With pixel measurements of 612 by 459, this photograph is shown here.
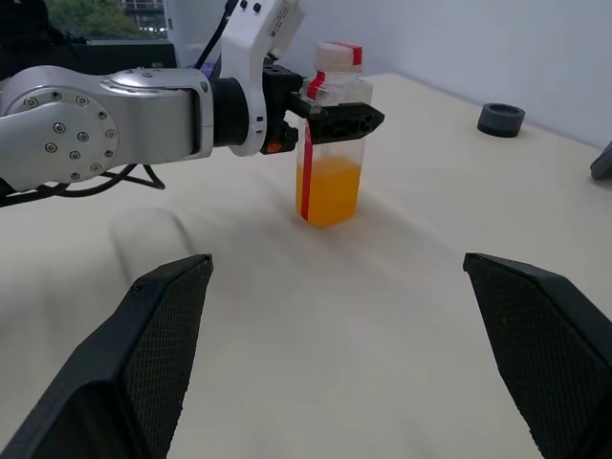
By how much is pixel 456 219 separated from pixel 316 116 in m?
0.195

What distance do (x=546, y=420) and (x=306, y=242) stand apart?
0.280 meters

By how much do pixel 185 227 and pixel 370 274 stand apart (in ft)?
0.582

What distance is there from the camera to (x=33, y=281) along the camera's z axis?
29.1 cm

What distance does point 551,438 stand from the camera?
0.068 metres

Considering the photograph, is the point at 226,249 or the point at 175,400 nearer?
the point at 175,400

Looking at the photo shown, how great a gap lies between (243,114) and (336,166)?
0.101 metres

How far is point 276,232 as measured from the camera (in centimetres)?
35.5

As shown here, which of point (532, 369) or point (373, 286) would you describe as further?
point (373, 286)

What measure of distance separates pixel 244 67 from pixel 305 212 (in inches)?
5.81

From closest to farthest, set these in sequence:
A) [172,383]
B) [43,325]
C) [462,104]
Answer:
[172,383] < [43,325] < [462,104]

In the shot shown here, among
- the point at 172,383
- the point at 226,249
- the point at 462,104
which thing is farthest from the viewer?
the point at 462,104

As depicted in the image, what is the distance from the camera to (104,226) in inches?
13.86

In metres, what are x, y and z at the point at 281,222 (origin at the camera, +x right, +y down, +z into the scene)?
(-0.019, -0.007, 0.370)

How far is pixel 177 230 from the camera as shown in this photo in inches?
13.82

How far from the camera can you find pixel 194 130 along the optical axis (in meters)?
0.264

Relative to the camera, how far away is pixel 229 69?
0.922ft

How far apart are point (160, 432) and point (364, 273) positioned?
0.260 metres

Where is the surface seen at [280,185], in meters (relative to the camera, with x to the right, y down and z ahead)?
(-0.024, -0.049, 0.428)

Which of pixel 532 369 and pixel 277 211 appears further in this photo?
pixel 277 211

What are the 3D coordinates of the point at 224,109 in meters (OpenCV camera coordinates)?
(-0.055, -0.086, 0.269)

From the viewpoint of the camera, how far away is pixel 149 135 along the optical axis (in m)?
0.245

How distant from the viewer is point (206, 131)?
0.865 ft
